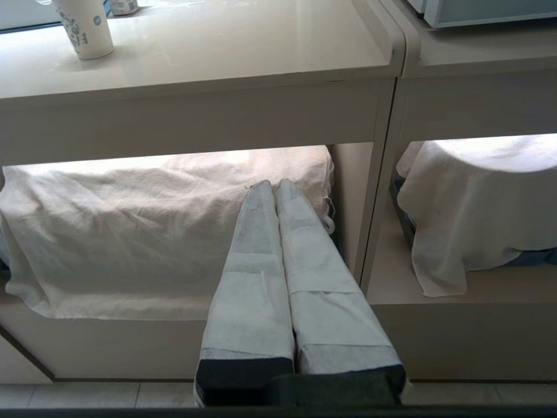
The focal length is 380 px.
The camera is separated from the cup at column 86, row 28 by 0.48 metres.
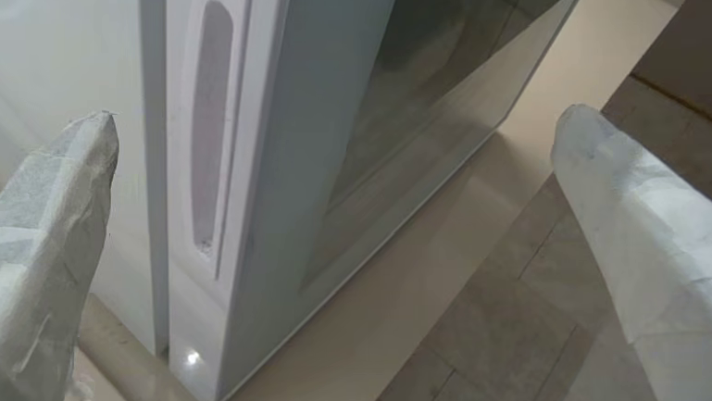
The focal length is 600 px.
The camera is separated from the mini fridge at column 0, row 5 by 0.24 metres.
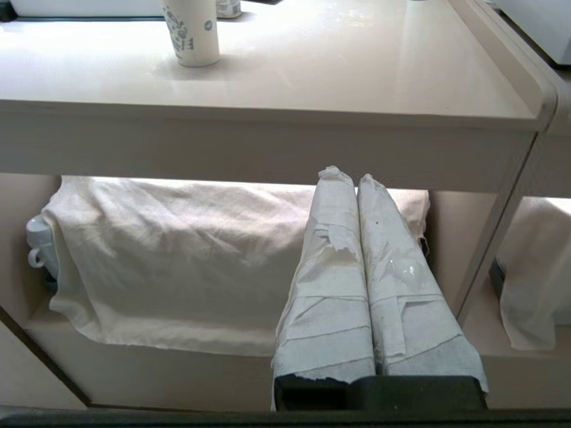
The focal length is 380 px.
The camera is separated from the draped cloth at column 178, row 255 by 0.75 metres.
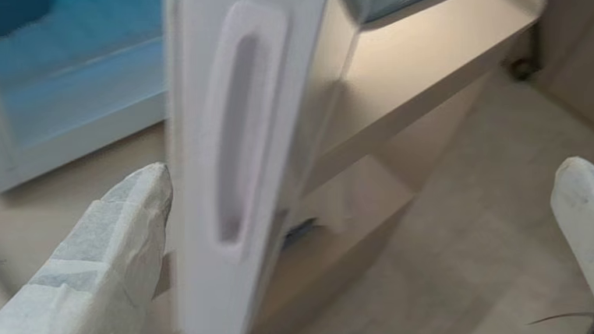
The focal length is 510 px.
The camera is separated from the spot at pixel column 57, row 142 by 0.44 metres.
